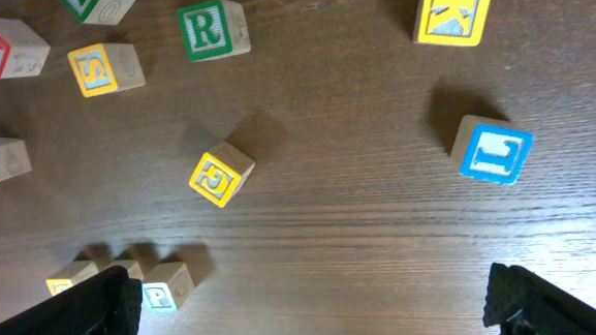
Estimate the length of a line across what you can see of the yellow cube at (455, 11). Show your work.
True size: about 3.2 cm
Opposite edges: (419, 9), (486, 14)
Apparent size = sqrt((486 - 419)^2 + (14 - 9)^2) = 67 px
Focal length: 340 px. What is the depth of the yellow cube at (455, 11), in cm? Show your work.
Depth = focal length * true size / apparent size = 340 * 3.2 / 67 = 16.2 cm
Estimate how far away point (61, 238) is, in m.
0.33
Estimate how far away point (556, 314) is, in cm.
6.5
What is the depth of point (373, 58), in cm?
21.4
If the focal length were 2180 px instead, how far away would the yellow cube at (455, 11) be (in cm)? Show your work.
Depth = focal length * true size / apparent size = 2180 * 3.2 / 67 = 104.1 cm
